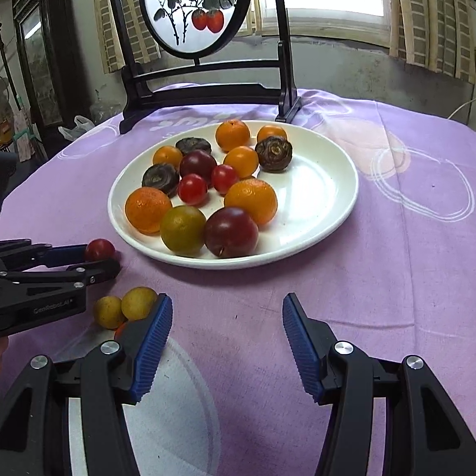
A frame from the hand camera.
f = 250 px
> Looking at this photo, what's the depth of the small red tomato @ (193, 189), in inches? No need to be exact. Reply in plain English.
Seen from the camera, the small red tomato @ (193, 189) lies at a depth of 9 in.
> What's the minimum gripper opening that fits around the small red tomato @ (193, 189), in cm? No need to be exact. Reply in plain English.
The small red tomato @ (193, 189) measures 3 cm across.
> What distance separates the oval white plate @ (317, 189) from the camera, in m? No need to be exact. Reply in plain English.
The oval white plate @ (317, 189) is at a depth of 0.25 m.
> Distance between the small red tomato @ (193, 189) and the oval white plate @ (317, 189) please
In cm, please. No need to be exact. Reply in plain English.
The oval white plate @ (317, 189) lies at a distance from the small red tomato @ (193, 189) of about 12 cm.
